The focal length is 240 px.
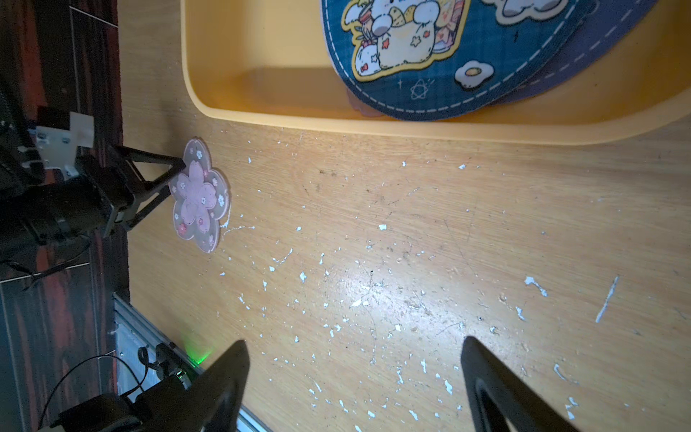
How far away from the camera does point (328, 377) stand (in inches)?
10.85

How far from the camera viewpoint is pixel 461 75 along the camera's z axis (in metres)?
0.164

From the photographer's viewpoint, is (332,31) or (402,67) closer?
(402,67)

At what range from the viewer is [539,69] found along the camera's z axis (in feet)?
0.499

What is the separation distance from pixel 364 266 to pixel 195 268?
297 millimetres

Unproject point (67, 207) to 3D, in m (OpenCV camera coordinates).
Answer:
(-0.299, -0.008, 0.259)

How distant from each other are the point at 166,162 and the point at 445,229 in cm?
36.4

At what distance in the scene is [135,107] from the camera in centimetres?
42.9

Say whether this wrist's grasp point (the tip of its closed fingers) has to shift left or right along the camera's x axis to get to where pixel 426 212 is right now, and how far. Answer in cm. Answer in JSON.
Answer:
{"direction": "right", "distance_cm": 6.7}

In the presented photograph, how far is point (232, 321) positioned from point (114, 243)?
0.426 meters

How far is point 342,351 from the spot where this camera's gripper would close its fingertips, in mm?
188

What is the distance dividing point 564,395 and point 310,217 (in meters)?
0.244

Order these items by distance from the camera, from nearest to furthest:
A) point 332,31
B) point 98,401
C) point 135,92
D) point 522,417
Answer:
point 522,417
point 332,31
point 98,401
point 135,92

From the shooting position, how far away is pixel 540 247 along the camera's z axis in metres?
0.169

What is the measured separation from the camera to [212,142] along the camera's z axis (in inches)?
13.01

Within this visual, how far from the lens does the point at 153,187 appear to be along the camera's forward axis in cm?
29.9

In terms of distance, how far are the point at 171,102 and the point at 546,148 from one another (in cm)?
47.0

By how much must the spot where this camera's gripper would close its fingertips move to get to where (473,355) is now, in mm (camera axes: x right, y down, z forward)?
(50, 1, 0)

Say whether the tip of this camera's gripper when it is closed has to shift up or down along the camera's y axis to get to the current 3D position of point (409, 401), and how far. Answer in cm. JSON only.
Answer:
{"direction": "down", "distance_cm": 11.5}

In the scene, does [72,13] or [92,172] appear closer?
[92,172]

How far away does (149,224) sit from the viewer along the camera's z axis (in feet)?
1.473

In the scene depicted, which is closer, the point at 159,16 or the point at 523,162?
the point at 523,162

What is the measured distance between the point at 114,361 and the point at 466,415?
82.9cm

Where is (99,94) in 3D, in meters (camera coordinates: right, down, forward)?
(-0.489, -0.223, 0.478)

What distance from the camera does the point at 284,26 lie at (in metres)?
0.250

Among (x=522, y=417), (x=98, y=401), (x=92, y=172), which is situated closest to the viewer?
(x=522, y=417)

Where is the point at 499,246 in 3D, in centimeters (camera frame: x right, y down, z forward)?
(11.5, 2.2, 18.1)
